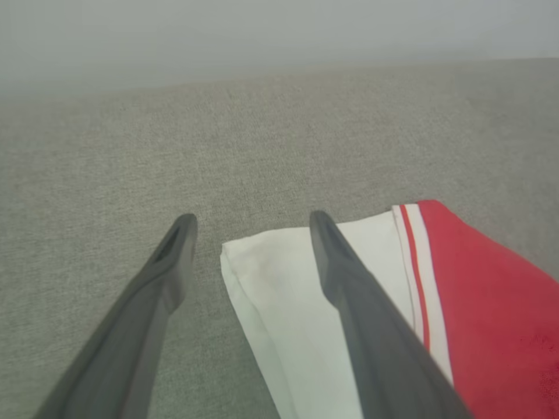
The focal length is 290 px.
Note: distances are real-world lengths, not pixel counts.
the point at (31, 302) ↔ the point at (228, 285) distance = 11.0 cm
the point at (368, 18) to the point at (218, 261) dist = 43.5 cm
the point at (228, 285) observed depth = 17.1 cm
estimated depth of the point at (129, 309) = 6.6 cm
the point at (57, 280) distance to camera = 15.7 cm
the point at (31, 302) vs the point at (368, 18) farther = The point at (368, 18)
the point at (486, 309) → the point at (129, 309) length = 20.3 cm
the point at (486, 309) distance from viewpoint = 17.9 cm
